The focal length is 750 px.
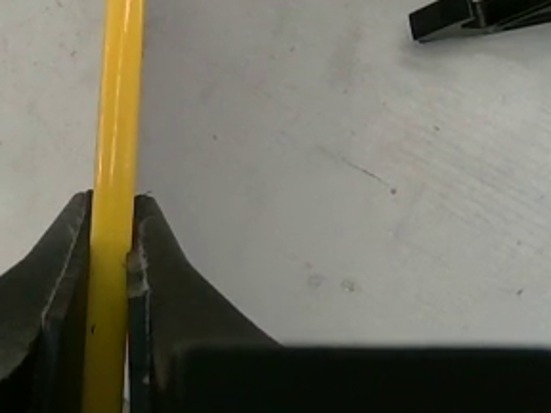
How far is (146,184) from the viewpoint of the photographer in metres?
0.384

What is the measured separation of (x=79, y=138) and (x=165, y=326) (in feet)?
1.068

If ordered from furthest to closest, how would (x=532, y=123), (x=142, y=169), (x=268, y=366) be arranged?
(x=142, y=169) > (x=532, y=123) > (x=268, y=366)

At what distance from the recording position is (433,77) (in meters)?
0.363

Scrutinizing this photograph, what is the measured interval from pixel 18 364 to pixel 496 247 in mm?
310

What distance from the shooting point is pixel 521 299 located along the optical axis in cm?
34.8

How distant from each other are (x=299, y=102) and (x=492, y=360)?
0.340 meters

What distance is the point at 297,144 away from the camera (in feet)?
1.220

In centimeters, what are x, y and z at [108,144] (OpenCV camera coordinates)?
(-2.6, -1.0, 11.6)

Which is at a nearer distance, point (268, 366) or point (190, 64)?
point (268, 366)

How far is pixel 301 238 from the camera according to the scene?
36.8cm

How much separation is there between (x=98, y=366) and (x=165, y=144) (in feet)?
0.926

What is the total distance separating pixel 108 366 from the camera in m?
0.110

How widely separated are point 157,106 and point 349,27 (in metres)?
0.105

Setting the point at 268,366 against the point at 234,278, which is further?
the point at 234,278

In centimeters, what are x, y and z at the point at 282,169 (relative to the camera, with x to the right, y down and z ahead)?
(0.2, -1.9, 37.2)

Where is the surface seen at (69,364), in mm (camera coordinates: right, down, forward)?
(-28, 21, 100)

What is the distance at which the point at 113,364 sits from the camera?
0.110 metres

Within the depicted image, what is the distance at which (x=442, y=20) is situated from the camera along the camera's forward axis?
0.335 m

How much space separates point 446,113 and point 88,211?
0.259 m

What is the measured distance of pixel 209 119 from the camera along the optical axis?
0.381 meters

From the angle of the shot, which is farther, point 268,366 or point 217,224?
point 217,224

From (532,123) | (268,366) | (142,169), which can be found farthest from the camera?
(142,169)
